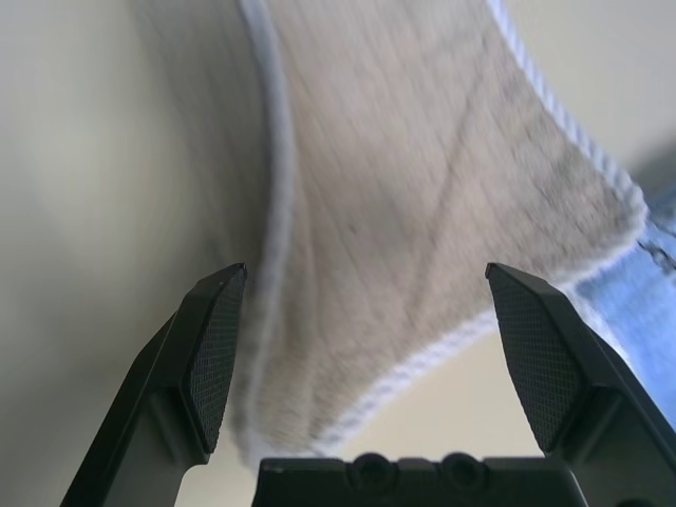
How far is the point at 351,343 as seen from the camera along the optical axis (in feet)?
0.617

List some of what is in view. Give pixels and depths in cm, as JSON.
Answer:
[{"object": "light-blue towel", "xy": [646, 282], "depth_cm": 19.8}]

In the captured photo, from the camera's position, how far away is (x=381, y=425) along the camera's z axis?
19.1cm

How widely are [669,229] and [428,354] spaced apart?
0.432ft

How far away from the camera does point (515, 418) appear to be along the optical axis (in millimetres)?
208

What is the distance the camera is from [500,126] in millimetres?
200

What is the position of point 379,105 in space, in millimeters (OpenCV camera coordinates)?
(22, -67, 188)

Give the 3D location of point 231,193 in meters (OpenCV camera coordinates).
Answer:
(-0.044, -0.026, 0.183)

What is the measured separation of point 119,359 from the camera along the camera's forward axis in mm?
172

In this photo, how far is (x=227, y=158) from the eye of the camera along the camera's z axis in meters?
0.180

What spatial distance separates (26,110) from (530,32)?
0.225 m

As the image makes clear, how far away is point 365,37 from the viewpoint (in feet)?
0.602

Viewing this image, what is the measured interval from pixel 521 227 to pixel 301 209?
0.353ft

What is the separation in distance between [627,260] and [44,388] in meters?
0.264

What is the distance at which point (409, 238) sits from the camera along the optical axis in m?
0.195
